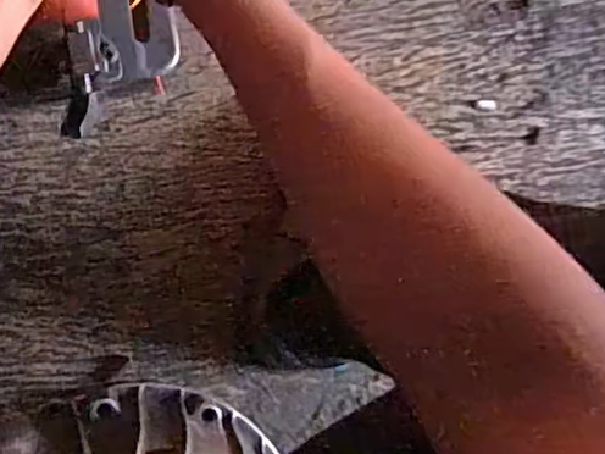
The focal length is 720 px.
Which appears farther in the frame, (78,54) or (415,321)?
(78,54)

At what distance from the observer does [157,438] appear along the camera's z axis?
1.961ft

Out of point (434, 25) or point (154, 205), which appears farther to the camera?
point (434, 25)

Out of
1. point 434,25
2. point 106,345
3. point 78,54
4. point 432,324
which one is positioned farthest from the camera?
point 434,25

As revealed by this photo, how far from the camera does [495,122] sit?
78.9 cm

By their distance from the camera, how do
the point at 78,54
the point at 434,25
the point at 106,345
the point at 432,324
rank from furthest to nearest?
1. the point at 434,25
2. the point at 106,345
3. the point at 78,54
4. the point at 432,324

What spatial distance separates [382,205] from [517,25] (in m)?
0.525

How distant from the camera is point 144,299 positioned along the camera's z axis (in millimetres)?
682

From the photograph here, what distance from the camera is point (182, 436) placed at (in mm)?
617

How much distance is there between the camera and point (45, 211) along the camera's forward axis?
25.26 inches

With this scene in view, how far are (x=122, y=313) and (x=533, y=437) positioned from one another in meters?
0.447

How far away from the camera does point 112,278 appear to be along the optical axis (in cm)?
67.1

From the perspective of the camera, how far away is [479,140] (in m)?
0.782

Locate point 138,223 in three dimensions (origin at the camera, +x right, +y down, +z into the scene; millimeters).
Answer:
(-157, -2, 677)

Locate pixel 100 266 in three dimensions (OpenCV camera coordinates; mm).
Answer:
(-191, 39, 666)

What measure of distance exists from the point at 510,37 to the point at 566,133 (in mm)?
115

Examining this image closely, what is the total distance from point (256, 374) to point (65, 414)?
0.189 metres

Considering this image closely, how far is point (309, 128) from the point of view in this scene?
13.40 inches

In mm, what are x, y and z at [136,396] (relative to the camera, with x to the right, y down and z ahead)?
(-156, 157, 669)

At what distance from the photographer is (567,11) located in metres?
0.804

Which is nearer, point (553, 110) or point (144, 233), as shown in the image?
point (144, 233)

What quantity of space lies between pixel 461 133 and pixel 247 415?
1.152 ft

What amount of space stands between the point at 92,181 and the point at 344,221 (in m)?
0.379
